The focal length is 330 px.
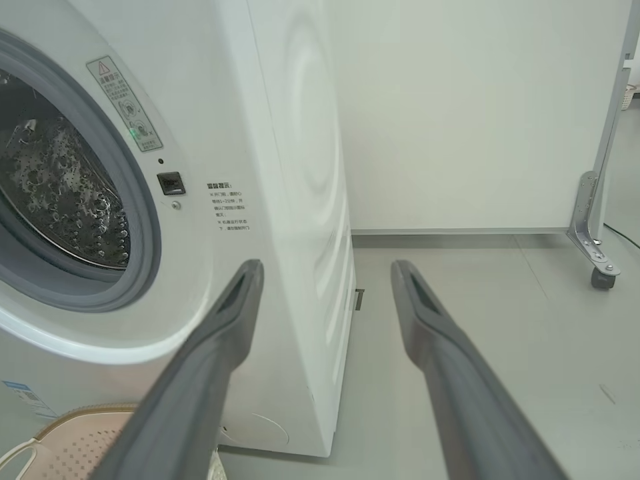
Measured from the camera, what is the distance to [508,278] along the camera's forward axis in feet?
2.483

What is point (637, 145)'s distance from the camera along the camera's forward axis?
1.447m

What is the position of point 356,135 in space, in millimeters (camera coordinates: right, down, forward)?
(80, -240, 777)

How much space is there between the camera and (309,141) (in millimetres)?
387

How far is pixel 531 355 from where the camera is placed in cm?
56.6

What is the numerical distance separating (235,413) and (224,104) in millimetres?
366

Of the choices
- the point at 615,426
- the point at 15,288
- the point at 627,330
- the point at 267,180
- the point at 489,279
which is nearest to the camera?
the point at 267,180

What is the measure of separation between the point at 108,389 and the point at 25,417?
32.3cm

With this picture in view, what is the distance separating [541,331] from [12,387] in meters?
0.924

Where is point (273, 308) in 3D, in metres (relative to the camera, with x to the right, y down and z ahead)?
(-0.045, 0.063, 0.300)

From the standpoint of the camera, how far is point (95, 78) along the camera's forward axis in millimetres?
242

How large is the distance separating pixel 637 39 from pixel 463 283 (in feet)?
1.839

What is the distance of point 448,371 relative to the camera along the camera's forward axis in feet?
0.223

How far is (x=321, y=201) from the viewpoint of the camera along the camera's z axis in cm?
43.5

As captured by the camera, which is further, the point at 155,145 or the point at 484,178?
the point at 484,178

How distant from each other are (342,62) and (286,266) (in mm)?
584

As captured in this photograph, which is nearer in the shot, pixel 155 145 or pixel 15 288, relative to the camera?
pixel 155 145

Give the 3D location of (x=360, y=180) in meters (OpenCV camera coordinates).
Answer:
(0.095, -0.147, 0.825)

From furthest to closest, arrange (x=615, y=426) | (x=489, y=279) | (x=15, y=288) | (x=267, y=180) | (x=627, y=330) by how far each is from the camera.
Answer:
(x=489, y=279), (x=627, y=330), (x=615, y=426), (x=15, y=288), (x=267, y=180)

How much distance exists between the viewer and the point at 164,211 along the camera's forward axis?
288mm

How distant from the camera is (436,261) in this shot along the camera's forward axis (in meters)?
0.849

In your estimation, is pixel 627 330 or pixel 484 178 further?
pixel 484 178

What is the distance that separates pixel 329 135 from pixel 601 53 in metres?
0.560
